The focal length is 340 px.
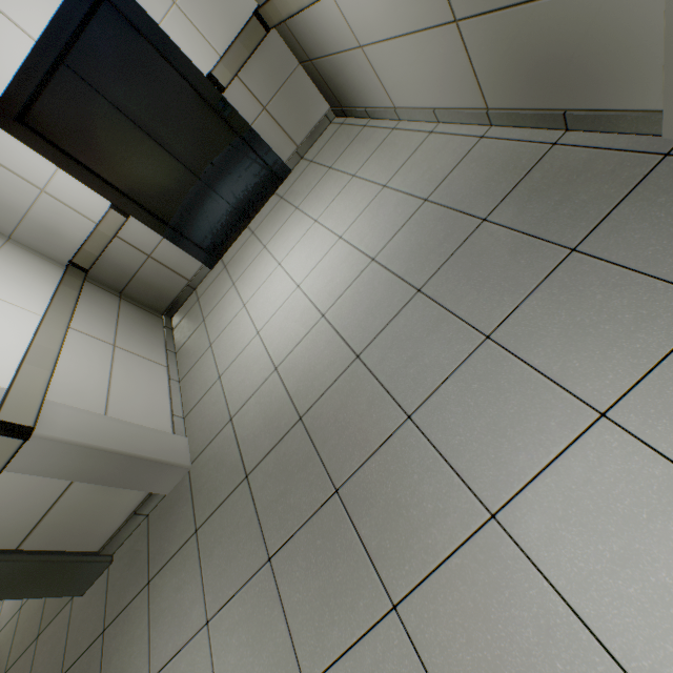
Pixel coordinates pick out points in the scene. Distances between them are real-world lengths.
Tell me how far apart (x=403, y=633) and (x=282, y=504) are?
809mm

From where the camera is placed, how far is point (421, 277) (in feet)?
6.22

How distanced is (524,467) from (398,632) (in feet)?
2.42

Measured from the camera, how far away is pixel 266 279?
10.1 feet

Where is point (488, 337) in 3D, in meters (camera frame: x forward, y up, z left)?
(1.48, 0.00, -0.67)

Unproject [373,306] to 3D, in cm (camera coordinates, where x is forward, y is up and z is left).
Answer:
(203, 18, -22)

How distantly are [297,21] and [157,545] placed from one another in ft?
13.7

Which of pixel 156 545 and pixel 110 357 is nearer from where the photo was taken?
pixel 156 545

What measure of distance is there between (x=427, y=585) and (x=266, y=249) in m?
2.96

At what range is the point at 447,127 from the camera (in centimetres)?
238

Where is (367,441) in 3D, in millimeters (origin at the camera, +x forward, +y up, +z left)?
(1630, -507, -150)

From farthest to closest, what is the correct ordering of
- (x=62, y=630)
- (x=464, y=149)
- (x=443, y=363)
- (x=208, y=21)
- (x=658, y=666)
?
1. (x=208, y=21)
2. (x=62, y=630)
3. (x=464, y=149)
4. (x=443, y=363)
5. (x=658, y=666)

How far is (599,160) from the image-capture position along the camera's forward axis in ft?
5.03

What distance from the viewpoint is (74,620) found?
251 cm

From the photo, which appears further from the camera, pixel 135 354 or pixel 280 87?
pixel 280 87

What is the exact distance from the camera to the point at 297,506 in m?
1.72

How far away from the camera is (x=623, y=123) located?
148cm

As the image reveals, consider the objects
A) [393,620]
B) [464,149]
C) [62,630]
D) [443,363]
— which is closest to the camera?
[393,620]

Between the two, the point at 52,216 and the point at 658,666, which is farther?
the point at 52,216

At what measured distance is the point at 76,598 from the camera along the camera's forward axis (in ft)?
8.64

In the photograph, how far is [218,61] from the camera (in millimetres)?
3102

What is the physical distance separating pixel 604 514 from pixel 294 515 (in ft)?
4.20

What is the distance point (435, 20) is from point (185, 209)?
2968 mm
